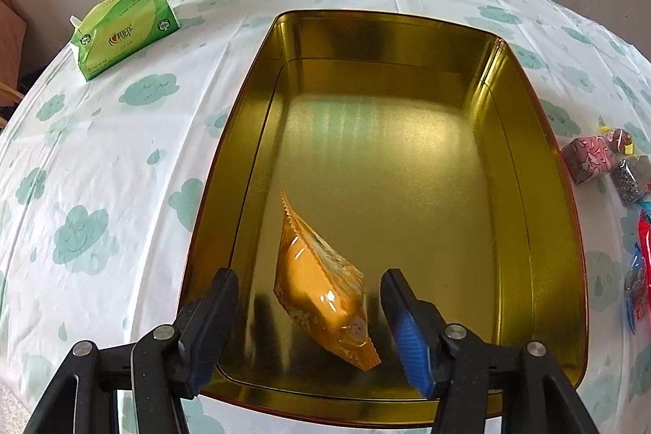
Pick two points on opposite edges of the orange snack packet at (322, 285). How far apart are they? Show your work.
True size ≈ 3.4 cm
Edges: (290, 317), (348, 261)
Size in the image = √((348 − 290)² + (317 − 261)²) = 81 px
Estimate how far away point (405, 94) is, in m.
0.20
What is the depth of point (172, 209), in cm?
17.5
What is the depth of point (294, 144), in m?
0.19
